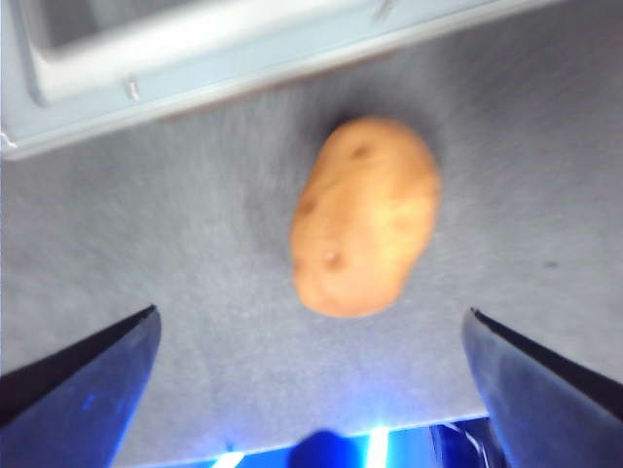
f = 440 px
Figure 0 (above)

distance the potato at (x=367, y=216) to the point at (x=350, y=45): 81 millimeters
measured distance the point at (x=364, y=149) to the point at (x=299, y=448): 180 millimeters
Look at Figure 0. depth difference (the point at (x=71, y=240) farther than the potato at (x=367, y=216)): 85 millimeters
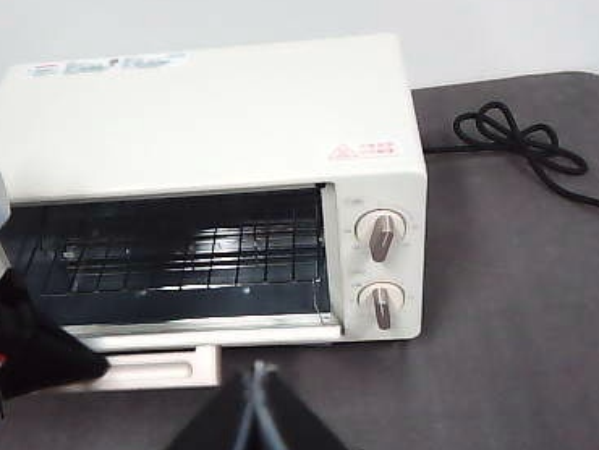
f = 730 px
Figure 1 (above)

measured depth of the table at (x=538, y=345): 634 millimeters
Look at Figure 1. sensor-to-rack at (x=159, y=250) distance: 680 millimeters
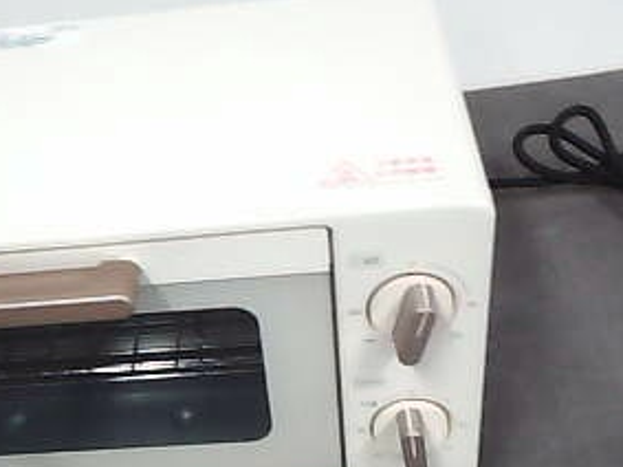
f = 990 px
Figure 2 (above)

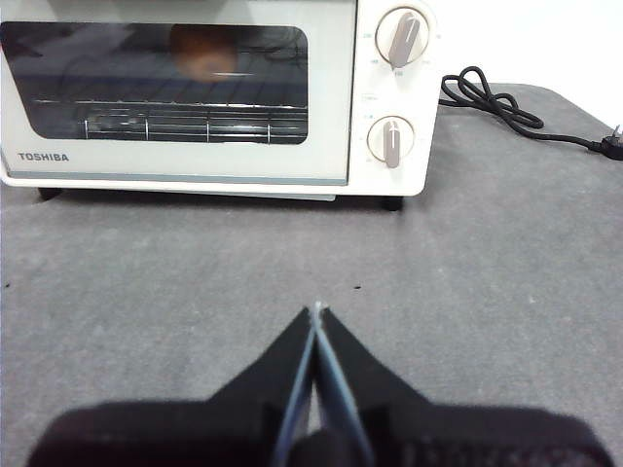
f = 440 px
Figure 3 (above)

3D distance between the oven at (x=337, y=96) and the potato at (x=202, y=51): 101 millimeters
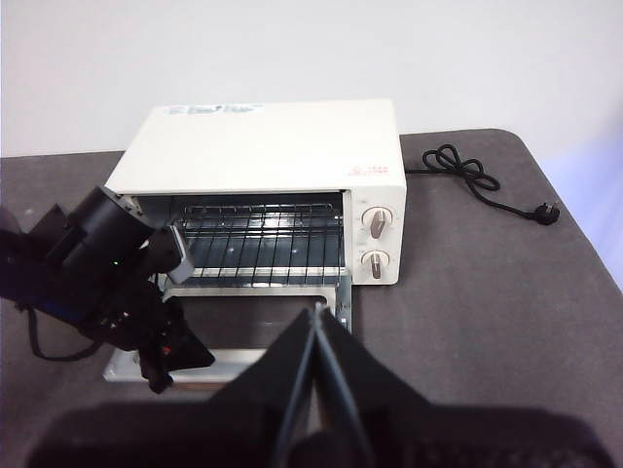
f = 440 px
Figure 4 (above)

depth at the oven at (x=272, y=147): 559 millimeters
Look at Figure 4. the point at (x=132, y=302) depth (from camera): 404 millimeters
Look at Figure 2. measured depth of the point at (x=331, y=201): 400 millimeters
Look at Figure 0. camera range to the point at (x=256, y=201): 248 millimeters
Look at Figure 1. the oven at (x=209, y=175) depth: 513 millimeters
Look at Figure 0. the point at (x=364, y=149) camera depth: 194 millimeters
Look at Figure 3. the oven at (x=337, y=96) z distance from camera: 327 millimeters
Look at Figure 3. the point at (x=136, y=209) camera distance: 391 millimeters
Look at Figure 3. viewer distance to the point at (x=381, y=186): 366 millimeters
